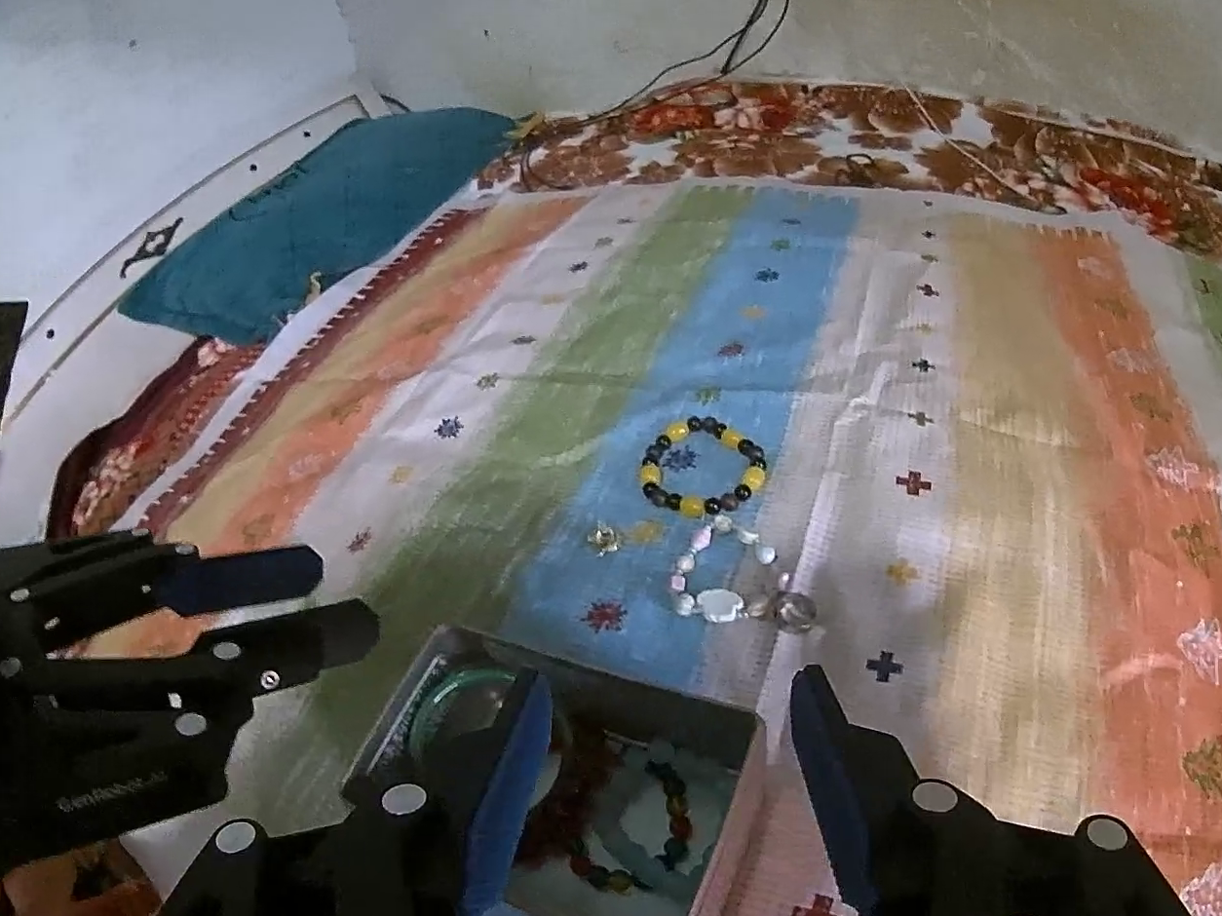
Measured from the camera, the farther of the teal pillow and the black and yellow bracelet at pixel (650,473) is the teal pillow.
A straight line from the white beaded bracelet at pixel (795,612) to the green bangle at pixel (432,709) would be 6.9 inches long.
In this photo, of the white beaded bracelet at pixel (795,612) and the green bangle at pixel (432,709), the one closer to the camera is the green bangle.
